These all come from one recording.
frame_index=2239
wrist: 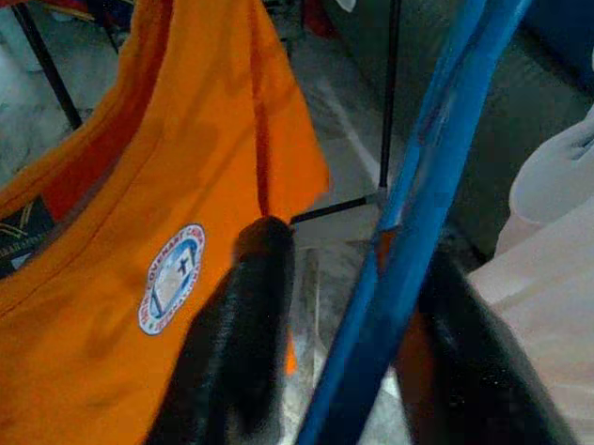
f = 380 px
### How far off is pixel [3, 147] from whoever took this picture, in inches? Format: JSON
{"answer_in": 35.0}

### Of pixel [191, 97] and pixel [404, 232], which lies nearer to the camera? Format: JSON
{"answer": "pixel [404, 232]"}

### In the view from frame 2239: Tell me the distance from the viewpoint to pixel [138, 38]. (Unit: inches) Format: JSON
{"answer_in": 5.9}

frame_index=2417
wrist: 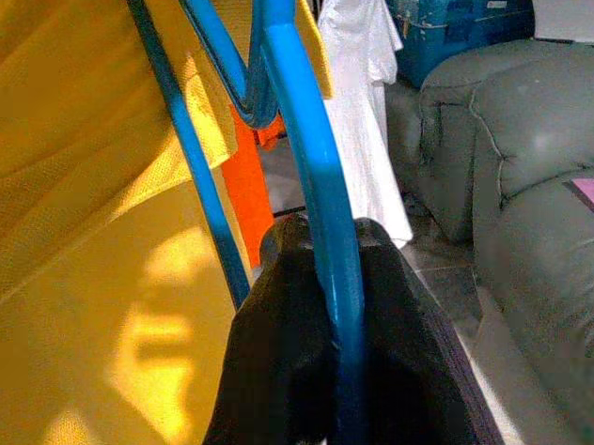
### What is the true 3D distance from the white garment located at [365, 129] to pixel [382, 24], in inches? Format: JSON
{"answer_in": 8.8}

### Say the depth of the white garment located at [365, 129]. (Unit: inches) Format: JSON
{"answer_in": 32.1}

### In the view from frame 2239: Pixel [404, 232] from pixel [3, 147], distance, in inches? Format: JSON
{"answer_in": 43.3}

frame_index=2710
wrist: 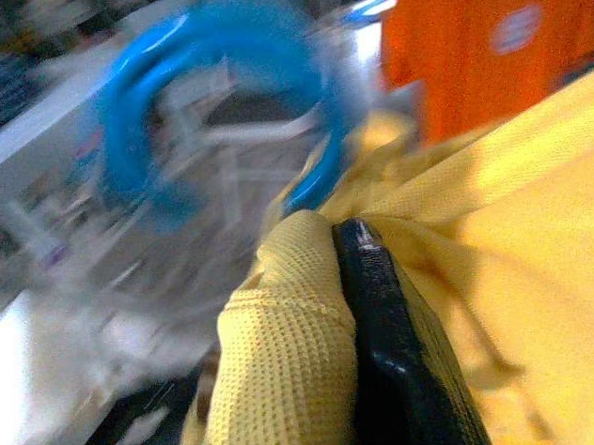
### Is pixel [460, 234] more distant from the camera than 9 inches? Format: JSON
{"answer": false}

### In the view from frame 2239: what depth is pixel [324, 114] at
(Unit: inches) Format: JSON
{"answer_in": 38.0}

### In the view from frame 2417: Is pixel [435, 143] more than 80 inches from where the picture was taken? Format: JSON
{"answer": false}

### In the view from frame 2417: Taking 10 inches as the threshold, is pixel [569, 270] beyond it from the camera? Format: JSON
{"answer": true}

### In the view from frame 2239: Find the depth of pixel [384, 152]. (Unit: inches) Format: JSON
{"answer_in": 31.8}

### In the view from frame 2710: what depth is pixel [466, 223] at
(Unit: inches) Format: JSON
{"answer_in": 3.9}

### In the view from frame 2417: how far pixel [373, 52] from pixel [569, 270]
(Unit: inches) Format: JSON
{"answer_in": 21.8}

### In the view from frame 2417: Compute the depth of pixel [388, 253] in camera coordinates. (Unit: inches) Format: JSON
{"answer_in": 2.9}

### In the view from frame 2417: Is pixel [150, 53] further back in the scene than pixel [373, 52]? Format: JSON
{"answer": false}

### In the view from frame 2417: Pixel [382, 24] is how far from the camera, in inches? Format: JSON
{"answer_in": 31.4}

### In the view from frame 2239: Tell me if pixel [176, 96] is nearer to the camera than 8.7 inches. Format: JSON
{"answer": true}

